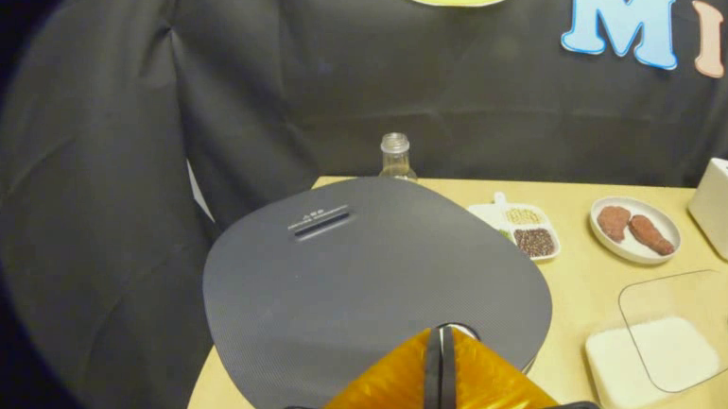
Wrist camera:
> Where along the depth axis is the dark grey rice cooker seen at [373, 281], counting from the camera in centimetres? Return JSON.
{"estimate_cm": 21.7}
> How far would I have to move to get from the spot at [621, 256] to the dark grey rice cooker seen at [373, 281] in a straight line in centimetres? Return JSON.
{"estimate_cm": 51.1}
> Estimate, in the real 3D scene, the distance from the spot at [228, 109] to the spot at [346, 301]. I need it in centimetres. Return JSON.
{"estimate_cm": 71.6}
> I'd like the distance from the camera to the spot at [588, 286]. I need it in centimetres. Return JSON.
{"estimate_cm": 39.0}
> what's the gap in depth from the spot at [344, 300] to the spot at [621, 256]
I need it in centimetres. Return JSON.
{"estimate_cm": 20.1}
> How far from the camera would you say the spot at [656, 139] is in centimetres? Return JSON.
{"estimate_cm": 57.6}
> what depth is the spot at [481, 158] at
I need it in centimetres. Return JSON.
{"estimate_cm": 75.8}
